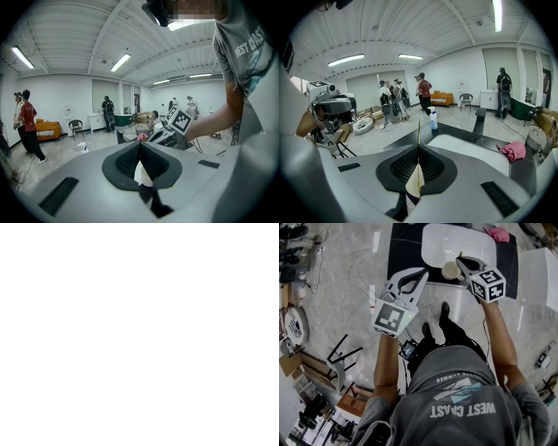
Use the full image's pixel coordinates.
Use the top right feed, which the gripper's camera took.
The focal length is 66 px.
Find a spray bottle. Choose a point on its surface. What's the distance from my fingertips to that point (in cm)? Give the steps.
Where the fingertips would meet: pixel (415, 142), depth ≈ 10.7 cm
Spray bottle: pixel (433, 118), depth ≈ 44.2 cm
Forward = object depth − fingertip depth = 44.2 − 10.7 = 33.5 cm
Right of the fingertips ≈ 10.6 cm
Down from the fingertips ≈ -0.5 cm
Distance = √(forward² + right² + down²) = √(33.5² + 10.6² + (-0.5)²) = 35.1 cm
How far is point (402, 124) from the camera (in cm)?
218.3
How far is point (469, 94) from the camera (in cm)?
218.7
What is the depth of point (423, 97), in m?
2.16
